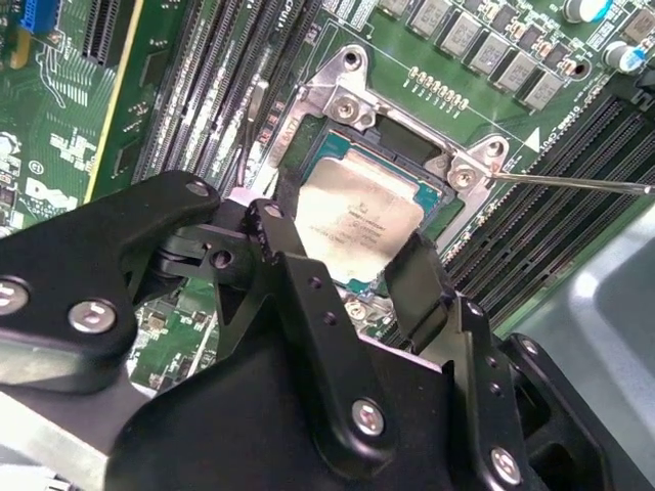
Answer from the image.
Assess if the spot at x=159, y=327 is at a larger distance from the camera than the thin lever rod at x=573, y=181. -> yes
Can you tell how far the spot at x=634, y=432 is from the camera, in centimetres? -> Close to 12.2 centimetres.
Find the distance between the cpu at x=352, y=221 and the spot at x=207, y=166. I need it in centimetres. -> roughly 5.5 centimetres
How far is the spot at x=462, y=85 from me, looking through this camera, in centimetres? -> Close to 12.7 centimetres.
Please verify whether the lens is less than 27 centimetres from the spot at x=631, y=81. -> yes
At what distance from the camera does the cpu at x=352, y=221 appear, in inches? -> Roughly 5.7 inches from the viewpoint.
